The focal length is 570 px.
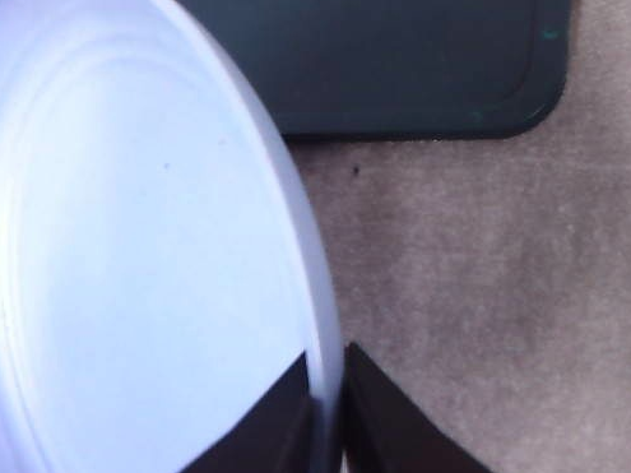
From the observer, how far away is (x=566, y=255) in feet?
0.685

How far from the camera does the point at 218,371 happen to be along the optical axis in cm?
15.2

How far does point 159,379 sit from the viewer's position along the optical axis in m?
0.172

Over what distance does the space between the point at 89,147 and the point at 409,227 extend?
127 millimetres

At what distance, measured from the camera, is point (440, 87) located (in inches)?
9.53

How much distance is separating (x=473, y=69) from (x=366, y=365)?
16.6 cm

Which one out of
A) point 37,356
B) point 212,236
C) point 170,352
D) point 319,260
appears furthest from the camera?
point 37,356

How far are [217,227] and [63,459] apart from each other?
11.7cm

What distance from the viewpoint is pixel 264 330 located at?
13.5 cm

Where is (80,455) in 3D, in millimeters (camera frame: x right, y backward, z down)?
(-79, -199, 74)

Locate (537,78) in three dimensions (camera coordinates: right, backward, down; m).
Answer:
(0.086, -0.220, -0.061)

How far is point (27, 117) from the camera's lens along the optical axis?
0.192 metres

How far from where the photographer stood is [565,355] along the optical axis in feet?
0.665

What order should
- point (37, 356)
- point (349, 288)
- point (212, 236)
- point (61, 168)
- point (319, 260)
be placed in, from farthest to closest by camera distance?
point (349, 288)
point (37, 356)
point (61, 168)
point (212, 236)
point (319, 260)

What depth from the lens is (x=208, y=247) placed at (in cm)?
14.8

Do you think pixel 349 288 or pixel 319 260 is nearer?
pixel 319 260

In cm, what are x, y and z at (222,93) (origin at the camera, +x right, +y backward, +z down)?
(-1.6, -9.7, -2.4)

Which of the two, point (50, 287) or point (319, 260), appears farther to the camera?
point (50, 287)

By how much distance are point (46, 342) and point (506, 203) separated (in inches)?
7.03

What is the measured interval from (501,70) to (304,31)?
103 mm

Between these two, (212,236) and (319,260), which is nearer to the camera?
(319,260)

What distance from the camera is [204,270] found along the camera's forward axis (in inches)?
5.94

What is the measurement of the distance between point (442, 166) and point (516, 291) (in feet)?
0.196
